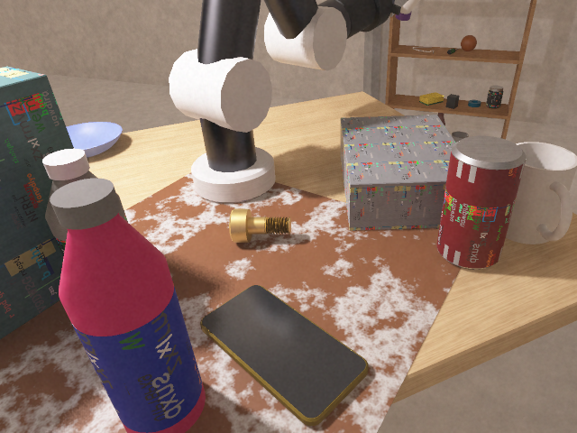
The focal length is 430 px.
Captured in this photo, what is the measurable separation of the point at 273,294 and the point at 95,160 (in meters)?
0.448

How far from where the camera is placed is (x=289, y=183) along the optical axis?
23.90 inches

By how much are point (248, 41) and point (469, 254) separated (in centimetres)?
34.3

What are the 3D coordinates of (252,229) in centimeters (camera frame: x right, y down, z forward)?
(-3.9, 1.4, 48.3)

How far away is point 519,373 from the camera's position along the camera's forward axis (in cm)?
117.4

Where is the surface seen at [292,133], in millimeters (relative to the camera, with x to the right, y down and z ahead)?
(8, -144, 753)

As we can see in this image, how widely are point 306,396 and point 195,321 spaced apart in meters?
0.134

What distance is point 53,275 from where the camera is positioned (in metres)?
0.428

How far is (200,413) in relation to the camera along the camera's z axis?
325 millimetres

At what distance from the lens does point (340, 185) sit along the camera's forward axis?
0.593 metres

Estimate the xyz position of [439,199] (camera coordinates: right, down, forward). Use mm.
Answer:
(169, -19, 472)

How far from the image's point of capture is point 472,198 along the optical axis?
385mm

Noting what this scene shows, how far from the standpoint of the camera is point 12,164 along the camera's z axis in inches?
14.60

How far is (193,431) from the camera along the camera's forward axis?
1.031 ft

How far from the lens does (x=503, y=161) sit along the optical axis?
0.363 m

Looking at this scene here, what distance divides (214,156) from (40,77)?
224mm

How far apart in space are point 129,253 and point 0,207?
0.200 metres

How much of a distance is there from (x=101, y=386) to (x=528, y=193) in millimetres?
432
